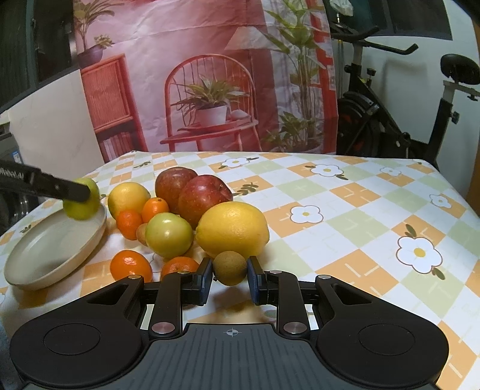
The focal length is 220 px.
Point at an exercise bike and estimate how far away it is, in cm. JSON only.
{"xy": [372, 124], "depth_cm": 96.0}
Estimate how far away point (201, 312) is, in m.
0.161
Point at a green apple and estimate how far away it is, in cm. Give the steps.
Location: (168, 235)
Endpoints: (151, 218), (185, 252)
Apparent size = sqrt((185 - 151)^2 + (252 - 218)^2) = 48 px
True size ≈ 4.7 cm
Distance = focal length * true size / apparent size = 220 * 4.7 / 48 = 21.5 cm
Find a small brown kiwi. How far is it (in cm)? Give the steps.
Location: (230, 268)
Endpoints: (229, 250), (229, 286)
Apparent size = 286 - 250 = 36 px
True size ≈ 2.3 cm
Distance = focal length * true size / apparent size = 220 * 2.3 / 36 = 14.1 cm
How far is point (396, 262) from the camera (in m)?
0.160
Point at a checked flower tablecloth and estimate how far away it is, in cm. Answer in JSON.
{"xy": [345, 216], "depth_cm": 23.5}
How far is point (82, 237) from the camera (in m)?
0.275
